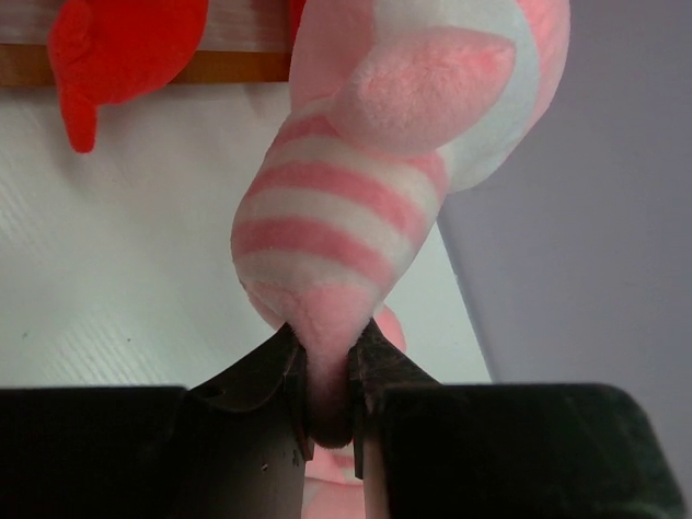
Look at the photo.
The range from the camera to the pink striped pig at pixel [381, 160] is 12 cm.
Measured from the camera, pixel [666, 394] is 39 cm away.
The distance between the lens and pixel [150, 367] is 28 cm.
